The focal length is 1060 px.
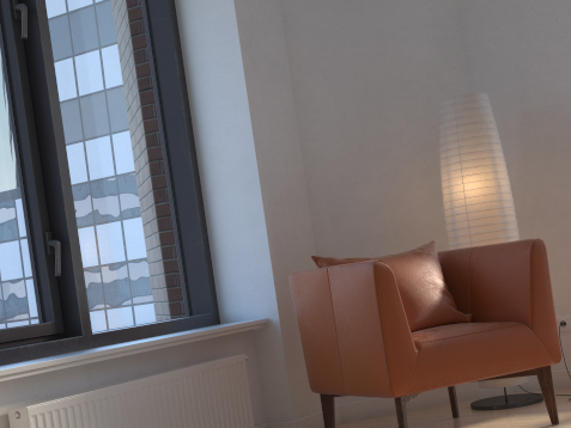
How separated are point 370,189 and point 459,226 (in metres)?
0.58

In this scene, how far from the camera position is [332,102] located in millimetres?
5573

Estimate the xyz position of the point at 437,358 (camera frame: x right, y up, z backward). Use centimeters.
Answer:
(60, -57, -416)

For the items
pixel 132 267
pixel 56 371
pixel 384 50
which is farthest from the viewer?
pixel 384 50

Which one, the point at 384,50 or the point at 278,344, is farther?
the point at 384,50

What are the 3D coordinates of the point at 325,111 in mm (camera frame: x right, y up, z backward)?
(206, 530, -5557)

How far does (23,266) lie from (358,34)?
2.28 meters

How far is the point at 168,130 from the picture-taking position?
5307mm

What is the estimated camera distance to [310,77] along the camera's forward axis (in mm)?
5558

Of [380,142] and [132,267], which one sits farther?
[380,142]

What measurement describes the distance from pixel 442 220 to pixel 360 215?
0.46 meters

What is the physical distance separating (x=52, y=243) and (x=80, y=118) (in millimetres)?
684

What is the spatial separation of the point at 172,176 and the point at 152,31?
28.7 inches

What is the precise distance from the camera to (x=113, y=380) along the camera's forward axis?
420 cm

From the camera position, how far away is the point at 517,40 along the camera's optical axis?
5.64 m

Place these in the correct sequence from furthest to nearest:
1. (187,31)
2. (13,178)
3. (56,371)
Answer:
1. (187,31)
2. (13,178)
3. (56,371)

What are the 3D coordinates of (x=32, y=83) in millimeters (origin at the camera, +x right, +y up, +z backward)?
(-1056, 546, -4482)

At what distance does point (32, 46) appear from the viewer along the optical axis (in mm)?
4477

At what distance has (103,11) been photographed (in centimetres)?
504

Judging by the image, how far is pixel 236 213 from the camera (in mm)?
5178

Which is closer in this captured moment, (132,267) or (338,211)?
(132,267)

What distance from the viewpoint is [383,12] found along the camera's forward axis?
18.7 feet

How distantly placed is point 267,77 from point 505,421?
2.03 m
